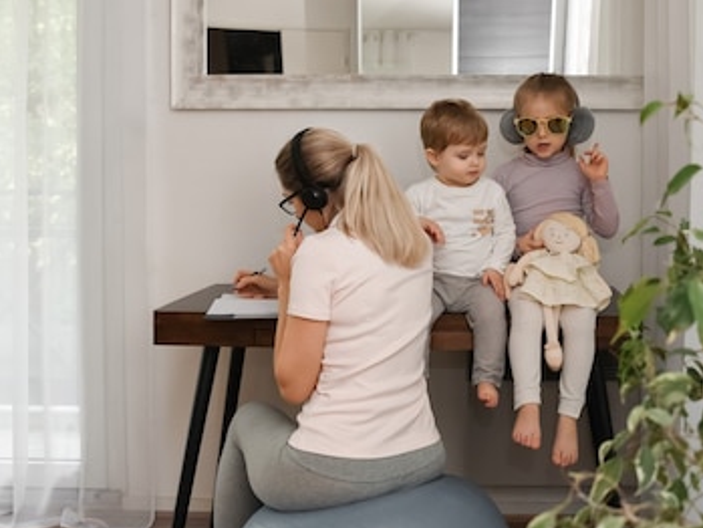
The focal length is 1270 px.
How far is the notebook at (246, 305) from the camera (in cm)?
279.3
